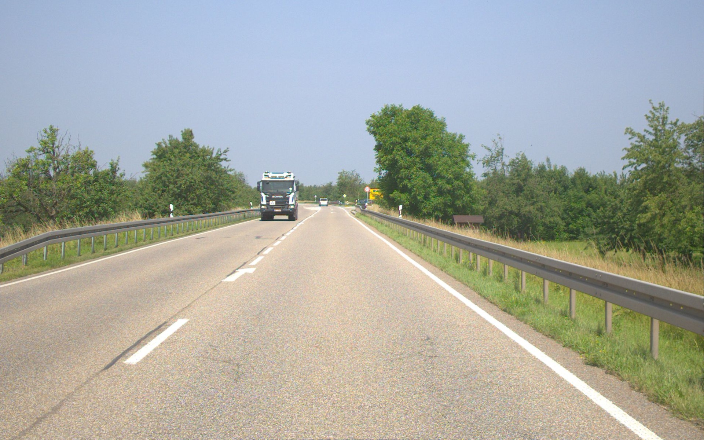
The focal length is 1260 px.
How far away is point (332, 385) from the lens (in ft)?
33.5

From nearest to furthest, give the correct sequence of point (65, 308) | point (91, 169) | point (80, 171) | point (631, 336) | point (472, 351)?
point (472, 351), point (631, 336), point (65, 308), point (80, 171), point (91, 169)

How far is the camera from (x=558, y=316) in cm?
1541

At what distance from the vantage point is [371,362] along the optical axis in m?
11.6

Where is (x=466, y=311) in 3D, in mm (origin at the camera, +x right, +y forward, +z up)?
(1597, 17098, -1291)

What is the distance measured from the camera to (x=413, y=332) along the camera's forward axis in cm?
1439

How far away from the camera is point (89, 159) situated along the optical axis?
53548 mm

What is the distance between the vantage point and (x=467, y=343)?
43.5 feet

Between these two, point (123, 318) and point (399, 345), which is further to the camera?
point (123, 318)

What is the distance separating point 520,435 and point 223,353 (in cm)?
467

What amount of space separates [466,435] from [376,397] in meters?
1.53

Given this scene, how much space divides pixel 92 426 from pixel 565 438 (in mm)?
3085

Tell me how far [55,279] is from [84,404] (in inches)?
581

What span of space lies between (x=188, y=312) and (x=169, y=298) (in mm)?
2275

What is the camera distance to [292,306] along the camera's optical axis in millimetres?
17571

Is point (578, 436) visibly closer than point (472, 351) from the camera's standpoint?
Yes

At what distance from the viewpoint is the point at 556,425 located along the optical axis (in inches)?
337

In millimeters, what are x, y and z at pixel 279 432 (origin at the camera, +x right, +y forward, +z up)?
(-456, 8179, -1404)

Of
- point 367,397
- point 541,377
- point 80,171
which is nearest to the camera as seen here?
point 367,397

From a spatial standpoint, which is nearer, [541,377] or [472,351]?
[541,377]

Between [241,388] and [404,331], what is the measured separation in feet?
15.1

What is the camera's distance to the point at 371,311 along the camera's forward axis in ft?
55.8

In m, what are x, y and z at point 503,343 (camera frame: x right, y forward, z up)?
(1.63, 13.28, -1.34)
